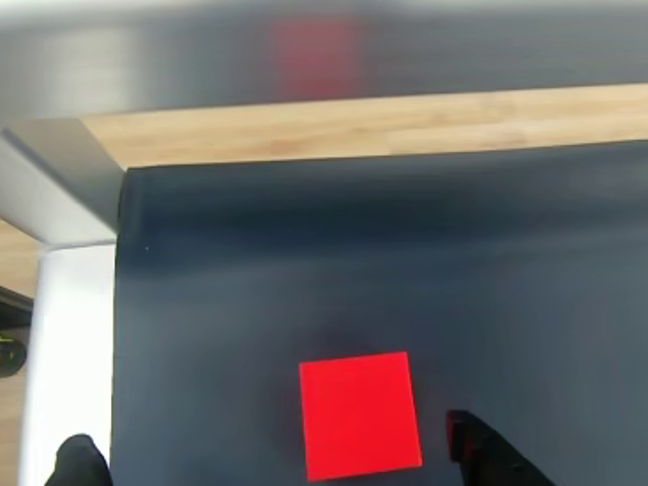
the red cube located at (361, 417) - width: 3.0 cm
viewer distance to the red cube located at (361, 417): 11.5 cm
